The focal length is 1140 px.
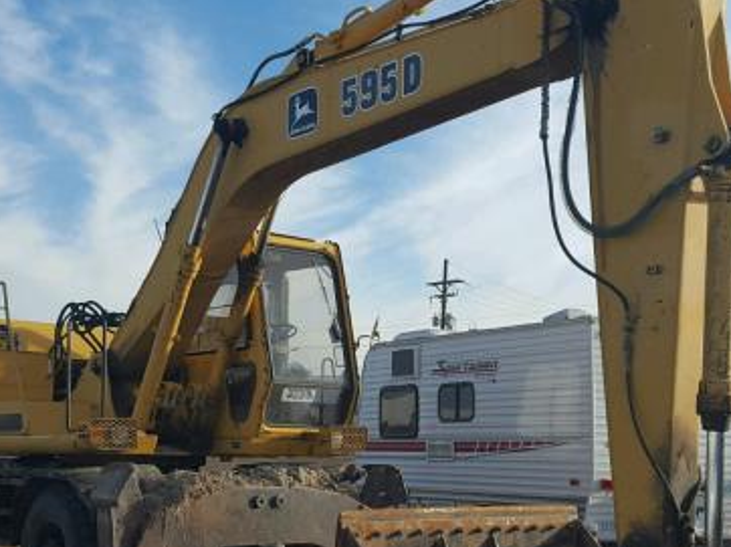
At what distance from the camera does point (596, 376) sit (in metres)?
13.5

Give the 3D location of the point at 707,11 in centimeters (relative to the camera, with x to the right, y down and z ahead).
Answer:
(167, -128, 579)

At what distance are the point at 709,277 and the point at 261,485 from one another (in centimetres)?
423

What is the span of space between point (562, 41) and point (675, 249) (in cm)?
141

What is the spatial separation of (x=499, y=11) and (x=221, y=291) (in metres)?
3.90

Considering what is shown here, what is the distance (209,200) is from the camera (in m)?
9.07

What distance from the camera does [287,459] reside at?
977 centimetres

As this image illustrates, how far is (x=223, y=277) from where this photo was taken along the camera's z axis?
9.41m

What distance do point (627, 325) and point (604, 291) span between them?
0.24 meters

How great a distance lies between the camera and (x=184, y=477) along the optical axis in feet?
27.8

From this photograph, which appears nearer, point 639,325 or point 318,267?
point 639,325

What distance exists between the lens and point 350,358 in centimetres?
1000

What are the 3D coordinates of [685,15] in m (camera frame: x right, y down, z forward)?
(1.57, -1.26, 5.80)

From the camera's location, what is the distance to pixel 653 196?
5.77 m

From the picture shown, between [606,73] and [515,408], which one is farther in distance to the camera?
[515,408]

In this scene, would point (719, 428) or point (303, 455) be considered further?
point (303, 455)

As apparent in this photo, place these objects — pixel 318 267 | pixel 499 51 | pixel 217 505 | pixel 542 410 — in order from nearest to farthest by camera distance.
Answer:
pixel 499 51, pixel 217 505, pixel 318 267, pixel 542 410

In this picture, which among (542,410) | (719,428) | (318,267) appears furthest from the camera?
(542,410)

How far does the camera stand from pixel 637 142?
5.93 metres

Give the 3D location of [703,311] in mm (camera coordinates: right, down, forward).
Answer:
(1637, 190, 5623)

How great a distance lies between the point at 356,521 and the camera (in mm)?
6231

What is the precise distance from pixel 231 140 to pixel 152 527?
119 inches

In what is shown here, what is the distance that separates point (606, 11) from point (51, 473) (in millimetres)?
5642
